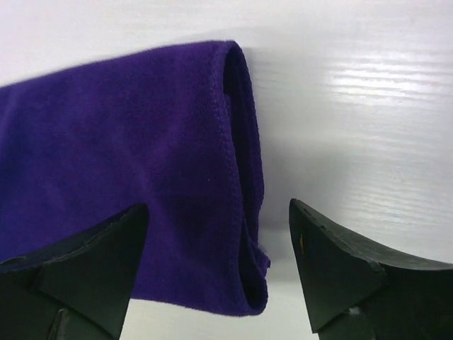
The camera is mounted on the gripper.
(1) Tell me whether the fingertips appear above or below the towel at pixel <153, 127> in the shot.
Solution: below
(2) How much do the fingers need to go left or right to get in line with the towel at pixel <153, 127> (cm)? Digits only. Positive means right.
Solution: -3.2
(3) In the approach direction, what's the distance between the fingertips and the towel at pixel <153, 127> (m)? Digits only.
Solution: 0.026
